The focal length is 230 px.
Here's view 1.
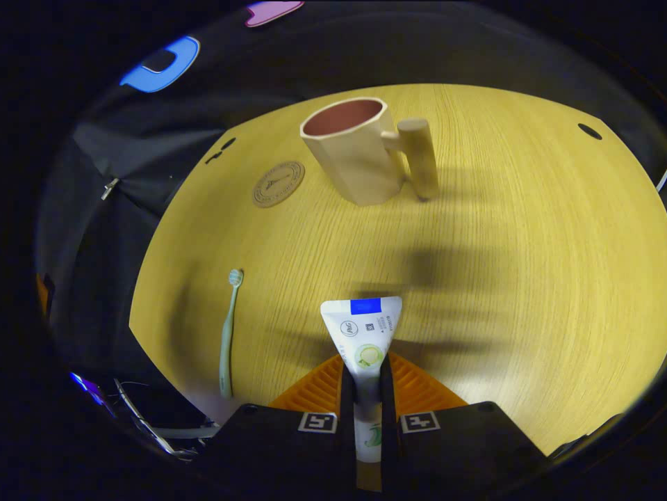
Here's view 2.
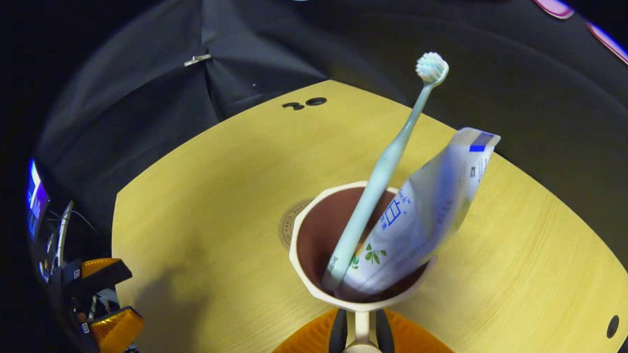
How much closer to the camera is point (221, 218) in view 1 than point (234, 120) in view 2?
25.2 centimetres.
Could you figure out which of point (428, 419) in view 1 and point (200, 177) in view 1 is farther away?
Point (200, 177) in view 1.
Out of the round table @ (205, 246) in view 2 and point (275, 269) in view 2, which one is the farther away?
The round table @ (205, 246) in view 2.
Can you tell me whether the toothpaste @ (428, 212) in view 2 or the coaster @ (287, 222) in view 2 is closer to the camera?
The toothpaste.
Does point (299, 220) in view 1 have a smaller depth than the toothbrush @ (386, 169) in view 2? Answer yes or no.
No.
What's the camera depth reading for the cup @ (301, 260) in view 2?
10.1 centimetres.
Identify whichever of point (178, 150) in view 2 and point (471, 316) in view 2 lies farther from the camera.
Point (178, 150) in view 2.
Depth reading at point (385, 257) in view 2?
9.1 centimetres.
